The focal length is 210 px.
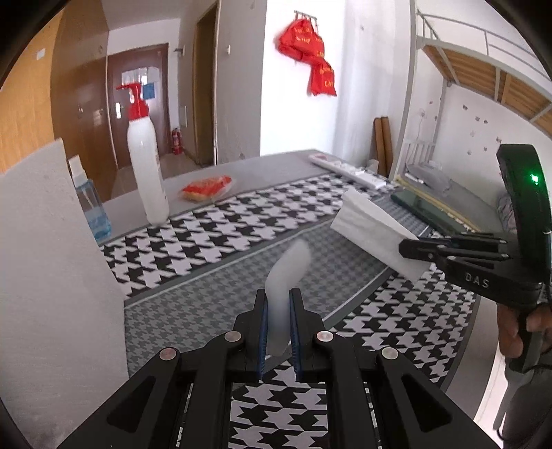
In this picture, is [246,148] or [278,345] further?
[246,148]

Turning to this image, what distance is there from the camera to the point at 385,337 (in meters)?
0.155

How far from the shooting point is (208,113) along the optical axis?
2176 millimetres

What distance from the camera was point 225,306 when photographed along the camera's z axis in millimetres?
178

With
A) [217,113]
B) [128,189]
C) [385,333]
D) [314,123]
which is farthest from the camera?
[128,189]

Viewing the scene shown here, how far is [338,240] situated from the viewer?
0.842 feet

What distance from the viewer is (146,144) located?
202mm

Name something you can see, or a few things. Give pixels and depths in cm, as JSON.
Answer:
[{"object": "white foam strip", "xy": [288, 269], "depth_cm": 13.5}]

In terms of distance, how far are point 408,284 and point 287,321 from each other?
168mm

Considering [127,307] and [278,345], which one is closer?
[278,345]

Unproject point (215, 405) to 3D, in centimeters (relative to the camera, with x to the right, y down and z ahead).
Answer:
(-1.7, 4.5, 4.4)

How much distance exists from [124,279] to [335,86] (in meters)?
1.795

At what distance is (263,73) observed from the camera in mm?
991

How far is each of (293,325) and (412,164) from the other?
5.858ft

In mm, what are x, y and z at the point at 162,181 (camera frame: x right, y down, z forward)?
(-160, -82, 256)

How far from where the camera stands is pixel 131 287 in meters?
0.182

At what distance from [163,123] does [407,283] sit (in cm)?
382.7

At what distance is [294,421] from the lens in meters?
0.104
